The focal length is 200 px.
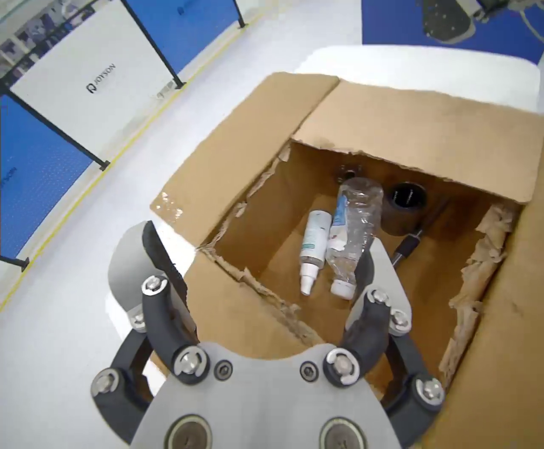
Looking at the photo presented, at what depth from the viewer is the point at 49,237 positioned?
202.4cm

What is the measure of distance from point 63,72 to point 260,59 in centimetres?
198.5

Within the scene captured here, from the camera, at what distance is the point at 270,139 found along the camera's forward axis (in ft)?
0.862

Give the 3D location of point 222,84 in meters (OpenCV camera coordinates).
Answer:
(-0.460, -1.630, 2.247)

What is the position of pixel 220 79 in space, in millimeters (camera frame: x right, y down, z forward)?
(-495, -1742, 2313)

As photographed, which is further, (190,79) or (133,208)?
(190,79)

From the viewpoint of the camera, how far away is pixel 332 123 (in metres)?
0.248

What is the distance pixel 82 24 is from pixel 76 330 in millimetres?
2706

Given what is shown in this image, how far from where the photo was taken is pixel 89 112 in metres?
2.010

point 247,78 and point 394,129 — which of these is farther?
point 247,78

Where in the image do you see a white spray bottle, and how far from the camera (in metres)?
(313, 243), 0.327 metres

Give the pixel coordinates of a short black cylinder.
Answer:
(403,207)

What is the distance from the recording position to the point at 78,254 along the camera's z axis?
1.726 meters

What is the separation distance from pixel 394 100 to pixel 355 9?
3243 mm

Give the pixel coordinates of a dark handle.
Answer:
(405, 245)

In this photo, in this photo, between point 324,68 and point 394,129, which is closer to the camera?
point 394,129

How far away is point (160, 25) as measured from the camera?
2154mm

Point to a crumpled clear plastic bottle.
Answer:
(354, 230)

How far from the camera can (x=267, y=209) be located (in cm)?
28.7

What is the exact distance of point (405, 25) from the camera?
663 millimetres

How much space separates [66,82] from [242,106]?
2.669m
